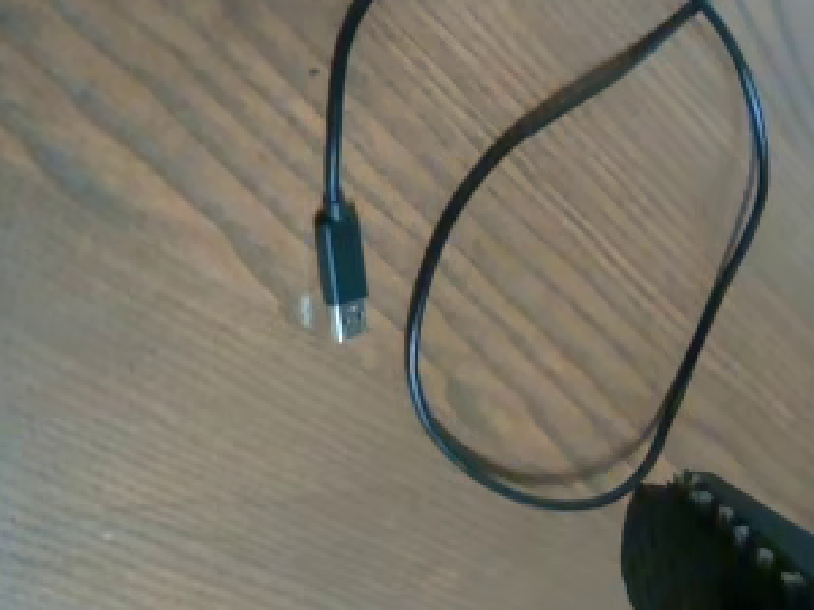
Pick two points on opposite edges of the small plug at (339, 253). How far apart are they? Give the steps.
Actual span: about 4.6 cm
Edge pixels: (333, 204), (350, 336)
Span in pixels = sqrt((350 - 333)^2 + (336 - 204)^2) = 133 px
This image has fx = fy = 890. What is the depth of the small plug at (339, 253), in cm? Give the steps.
Depth = focal length * actual span / span in pixels = 890 * 4.6 / 133 = 30.8 cm
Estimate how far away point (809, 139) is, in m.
0.420
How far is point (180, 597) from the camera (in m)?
0.281
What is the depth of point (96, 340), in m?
0.253
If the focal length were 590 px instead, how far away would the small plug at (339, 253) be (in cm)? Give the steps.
Depth = focal length * actual span / span in pixels = 590 * 4.6 / 133 = 20.4 cm
